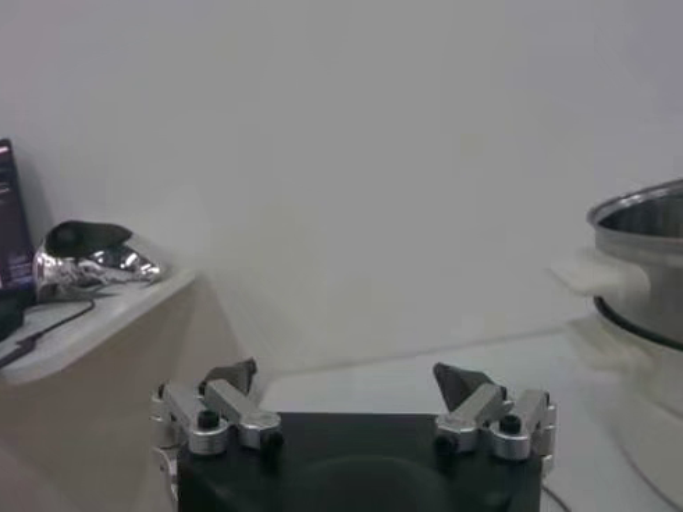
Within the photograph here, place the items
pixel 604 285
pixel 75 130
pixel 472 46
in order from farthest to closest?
pixel 75 130, pixel 472 46, pixel 604 285

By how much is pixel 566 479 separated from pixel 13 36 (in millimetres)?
893

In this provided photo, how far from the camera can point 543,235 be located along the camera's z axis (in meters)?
0.65

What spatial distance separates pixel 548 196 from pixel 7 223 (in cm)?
79.4

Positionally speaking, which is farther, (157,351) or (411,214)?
(157,351)

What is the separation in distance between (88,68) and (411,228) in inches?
20.71

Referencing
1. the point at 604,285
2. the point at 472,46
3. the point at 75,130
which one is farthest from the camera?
the point at 75,130

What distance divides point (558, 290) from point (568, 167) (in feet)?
0.56

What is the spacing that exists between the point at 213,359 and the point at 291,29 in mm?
505

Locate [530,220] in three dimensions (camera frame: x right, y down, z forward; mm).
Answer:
(265, -50, 648)

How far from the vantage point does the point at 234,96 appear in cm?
64.8

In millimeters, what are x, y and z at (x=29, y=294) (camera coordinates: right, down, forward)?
(-465, 57, 664)

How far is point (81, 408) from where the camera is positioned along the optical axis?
0.76 m

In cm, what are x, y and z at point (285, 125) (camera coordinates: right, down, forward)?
(-8.0, -18.5, 65.0)

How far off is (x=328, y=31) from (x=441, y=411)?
514mm

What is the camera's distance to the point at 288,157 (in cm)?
65.8

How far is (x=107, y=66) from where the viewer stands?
65.3cm

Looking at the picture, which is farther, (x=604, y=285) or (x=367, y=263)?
(x=367, y=263)

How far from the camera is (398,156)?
0.65 meters

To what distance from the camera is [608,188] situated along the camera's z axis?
632mm

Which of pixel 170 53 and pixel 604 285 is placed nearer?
pixel 604 285

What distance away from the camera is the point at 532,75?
2.010ft

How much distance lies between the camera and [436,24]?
611 mm
